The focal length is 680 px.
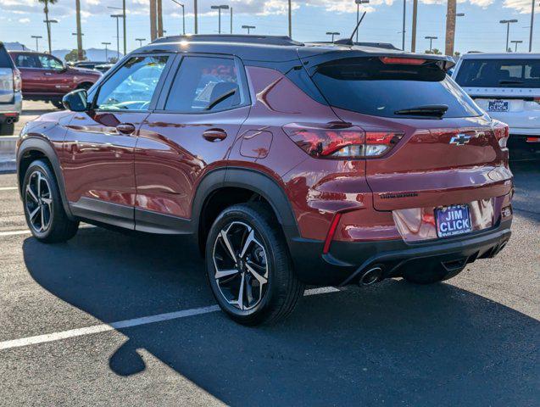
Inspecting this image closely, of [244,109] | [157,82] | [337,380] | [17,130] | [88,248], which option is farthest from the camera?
[17,130]

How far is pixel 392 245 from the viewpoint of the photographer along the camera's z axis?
370 centimetres

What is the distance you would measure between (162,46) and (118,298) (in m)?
1.87

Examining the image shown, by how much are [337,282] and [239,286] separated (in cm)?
78

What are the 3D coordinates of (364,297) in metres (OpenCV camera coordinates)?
(0.67, 0.66, 4.82)

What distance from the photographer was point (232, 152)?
4094mm

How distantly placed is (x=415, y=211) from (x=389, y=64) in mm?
940

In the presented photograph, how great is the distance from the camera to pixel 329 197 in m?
3.64

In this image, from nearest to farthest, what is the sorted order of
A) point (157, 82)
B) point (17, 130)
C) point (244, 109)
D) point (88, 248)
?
point (244, 109) < point (157, 82) < point (88, 248) < point (17, 130)

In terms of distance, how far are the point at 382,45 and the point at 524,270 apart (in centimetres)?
221

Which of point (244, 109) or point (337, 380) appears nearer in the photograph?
point (337, 380)

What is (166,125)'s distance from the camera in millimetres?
4609

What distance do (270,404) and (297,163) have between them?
1.28 m

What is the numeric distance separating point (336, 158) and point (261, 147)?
0.51 meters

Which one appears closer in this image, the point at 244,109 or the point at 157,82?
the point at 244,109

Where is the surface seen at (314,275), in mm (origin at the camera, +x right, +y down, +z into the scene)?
(249, 396, 3771)

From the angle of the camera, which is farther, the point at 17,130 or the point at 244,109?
the point at 17,130

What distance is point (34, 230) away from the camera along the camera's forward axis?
6242 millimetres

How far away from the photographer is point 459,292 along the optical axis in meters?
4.96

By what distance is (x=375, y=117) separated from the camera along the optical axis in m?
3.74

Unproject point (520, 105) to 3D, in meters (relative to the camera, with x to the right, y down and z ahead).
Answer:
(3.93, -1.53, 10.68)

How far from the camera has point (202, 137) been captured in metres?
4.32

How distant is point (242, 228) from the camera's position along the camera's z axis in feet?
13.8
